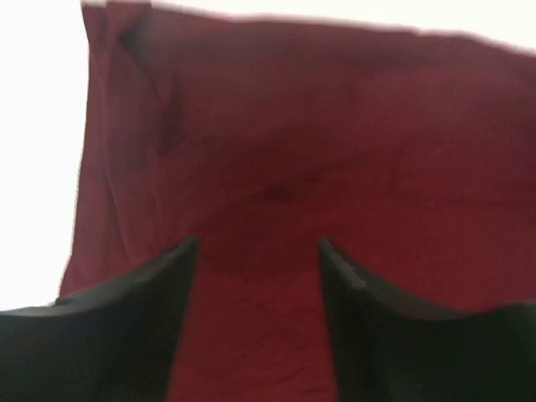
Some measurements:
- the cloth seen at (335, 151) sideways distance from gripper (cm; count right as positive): 4.6
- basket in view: no
